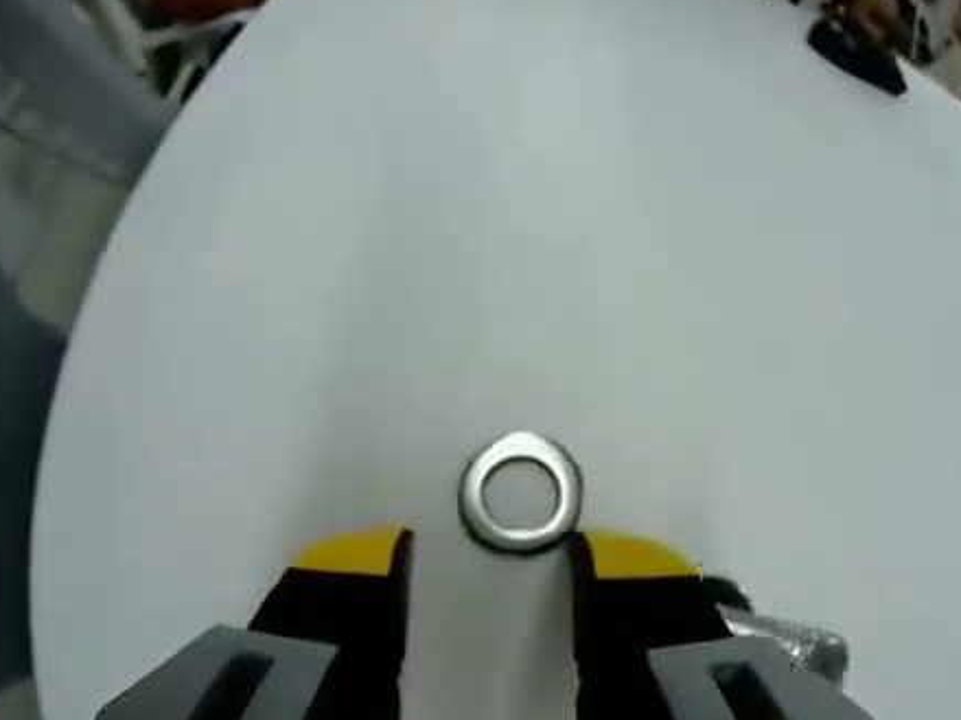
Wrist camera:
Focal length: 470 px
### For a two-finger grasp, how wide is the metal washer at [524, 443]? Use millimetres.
Just about 35 millimetres.

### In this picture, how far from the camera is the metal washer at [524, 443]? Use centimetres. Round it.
It's 13 centimetres away.

